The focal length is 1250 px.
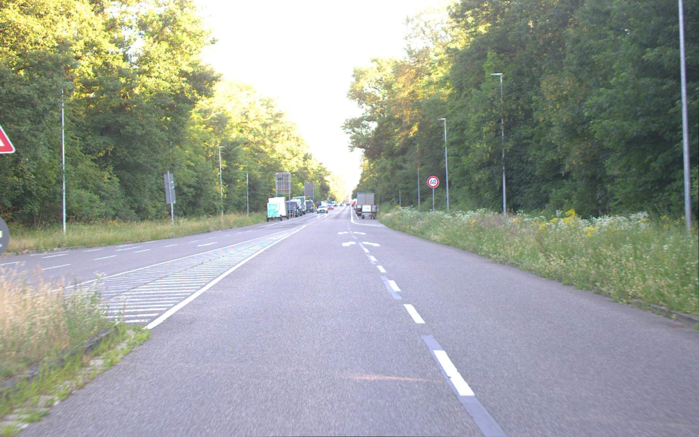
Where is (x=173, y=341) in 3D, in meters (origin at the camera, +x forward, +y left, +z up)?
(14.09, 1.97, -1.42)

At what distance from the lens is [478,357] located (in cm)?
1267

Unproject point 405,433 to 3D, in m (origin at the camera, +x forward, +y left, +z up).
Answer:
(8.39, -0.39, -1.47)

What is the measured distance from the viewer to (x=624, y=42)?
40559mm

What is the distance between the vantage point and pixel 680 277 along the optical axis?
18750 mm

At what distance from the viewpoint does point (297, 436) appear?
27.2 feet

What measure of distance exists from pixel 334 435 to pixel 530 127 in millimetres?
59942

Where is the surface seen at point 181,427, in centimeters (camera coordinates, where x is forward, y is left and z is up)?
(863, 115, -147)

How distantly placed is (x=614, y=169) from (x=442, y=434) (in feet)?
127

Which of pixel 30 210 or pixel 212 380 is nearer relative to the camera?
pixel 212 380

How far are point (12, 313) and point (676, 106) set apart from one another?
1128 inches

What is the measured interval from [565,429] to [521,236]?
976 inches

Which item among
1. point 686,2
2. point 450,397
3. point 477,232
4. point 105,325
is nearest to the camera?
point 450,397

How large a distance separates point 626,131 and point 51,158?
1483 inches

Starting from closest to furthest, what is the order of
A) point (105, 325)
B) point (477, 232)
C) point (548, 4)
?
point (105, 325) < point (477, 232) < point (548, 4)

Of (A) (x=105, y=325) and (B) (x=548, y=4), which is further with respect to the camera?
(B) (x=548, y=4)

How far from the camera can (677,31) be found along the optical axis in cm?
3587

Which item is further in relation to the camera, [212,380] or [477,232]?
[477,232]

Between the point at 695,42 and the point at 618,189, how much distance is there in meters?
15.1

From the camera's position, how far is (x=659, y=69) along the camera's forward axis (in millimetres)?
37858

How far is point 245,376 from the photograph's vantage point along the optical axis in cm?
1121

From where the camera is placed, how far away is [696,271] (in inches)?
746

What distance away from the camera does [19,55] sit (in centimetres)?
5976
